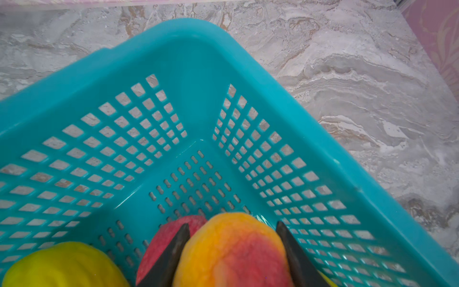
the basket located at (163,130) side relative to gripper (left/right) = left
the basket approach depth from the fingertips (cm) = 7.5
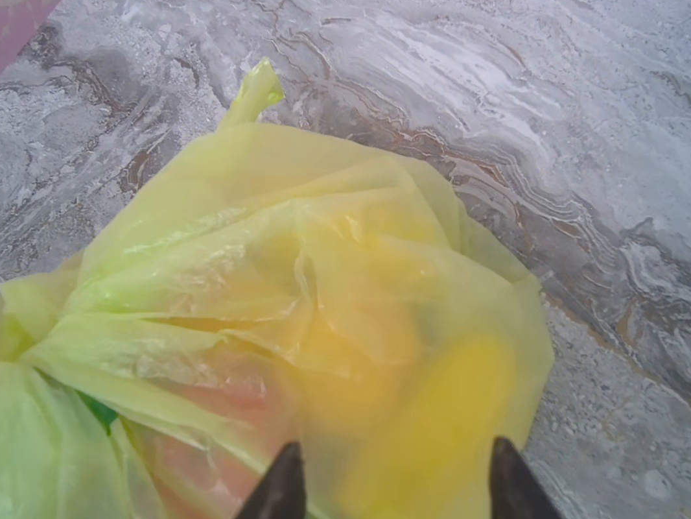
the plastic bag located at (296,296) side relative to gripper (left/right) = left
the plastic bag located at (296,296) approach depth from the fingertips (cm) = 5.8
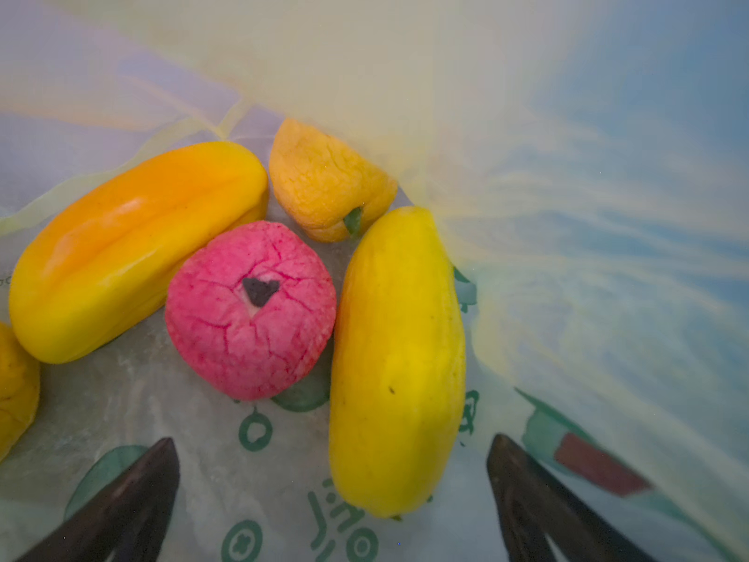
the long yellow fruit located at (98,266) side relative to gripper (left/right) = left
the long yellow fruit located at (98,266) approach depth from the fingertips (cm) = 5.3
